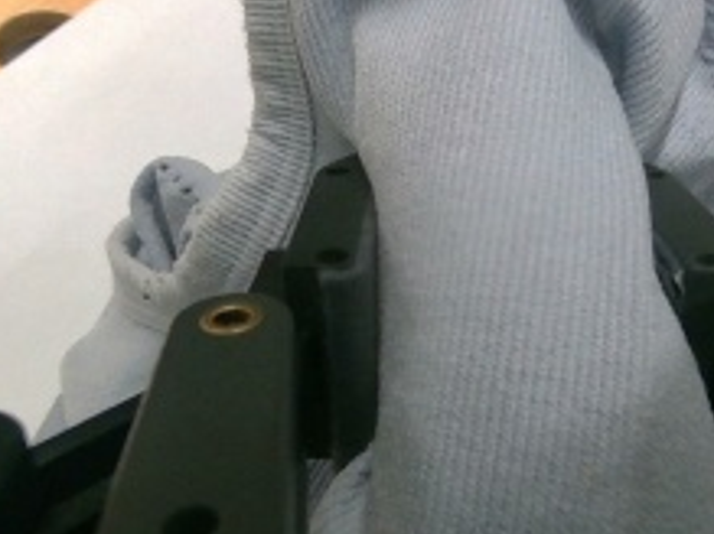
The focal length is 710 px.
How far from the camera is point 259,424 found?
0.066 m

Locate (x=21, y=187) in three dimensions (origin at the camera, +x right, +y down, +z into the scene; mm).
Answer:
(-148, -36, 334)

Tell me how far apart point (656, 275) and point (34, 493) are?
0.073 meters

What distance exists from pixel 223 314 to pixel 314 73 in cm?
4.6

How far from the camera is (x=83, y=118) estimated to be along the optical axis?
357 mm

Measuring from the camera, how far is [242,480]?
60 mm

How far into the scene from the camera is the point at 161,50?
386mm

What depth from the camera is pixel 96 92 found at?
367mm

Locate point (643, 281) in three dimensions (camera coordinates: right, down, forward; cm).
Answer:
(3.4, 0.2, 8.0)

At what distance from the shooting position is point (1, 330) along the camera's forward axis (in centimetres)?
29.8

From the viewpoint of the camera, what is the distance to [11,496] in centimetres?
6.5

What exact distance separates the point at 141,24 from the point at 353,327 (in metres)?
0.357

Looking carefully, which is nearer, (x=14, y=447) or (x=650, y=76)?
(x=14, y=447)

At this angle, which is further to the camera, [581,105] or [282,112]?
[282,112]

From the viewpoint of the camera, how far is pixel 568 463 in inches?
2.79

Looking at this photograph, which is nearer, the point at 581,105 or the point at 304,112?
the point at 581,105

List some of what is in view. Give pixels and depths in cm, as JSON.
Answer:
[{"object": "cloth", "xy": [533, 297], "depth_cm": 7.9}]

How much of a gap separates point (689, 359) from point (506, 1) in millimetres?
54
